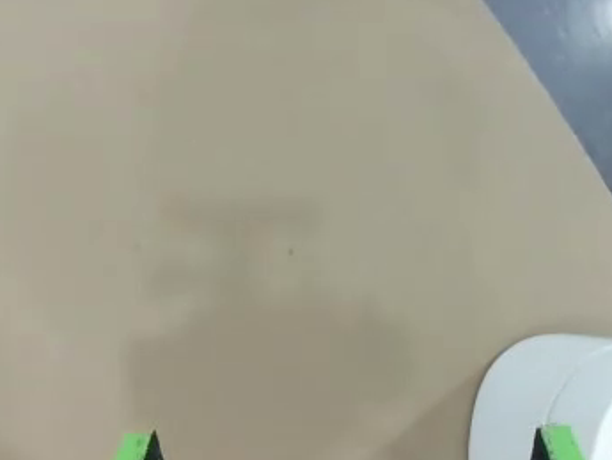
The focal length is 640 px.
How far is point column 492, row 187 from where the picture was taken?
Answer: around 15.8 inches
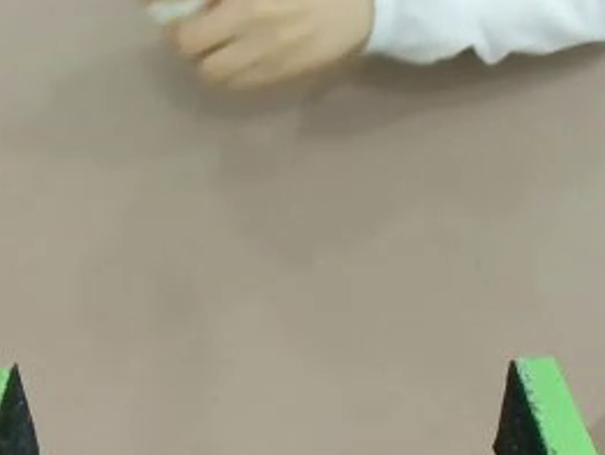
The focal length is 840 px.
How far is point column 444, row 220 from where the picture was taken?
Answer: around 21.6 inches
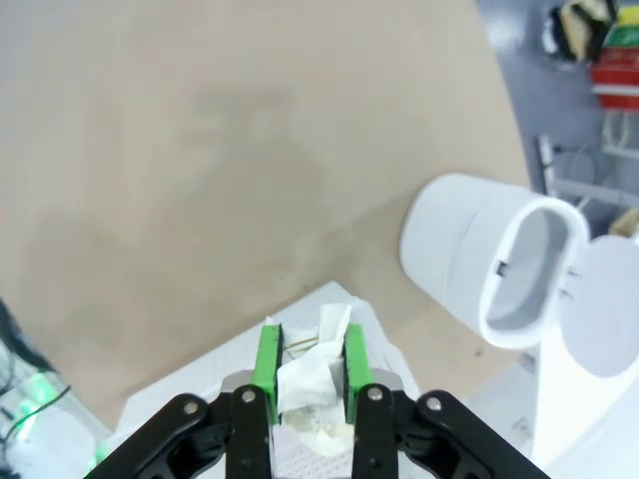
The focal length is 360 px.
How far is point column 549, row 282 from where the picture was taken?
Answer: around 11.9 inches
